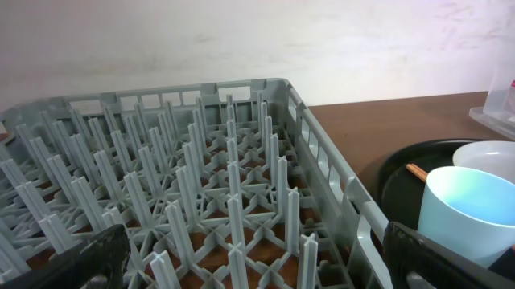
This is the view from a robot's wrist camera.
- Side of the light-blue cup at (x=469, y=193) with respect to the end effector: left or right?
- right
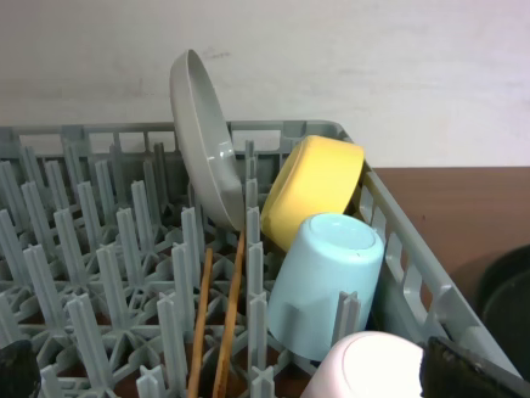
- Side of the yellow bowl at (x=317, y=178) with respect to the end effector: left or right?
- right
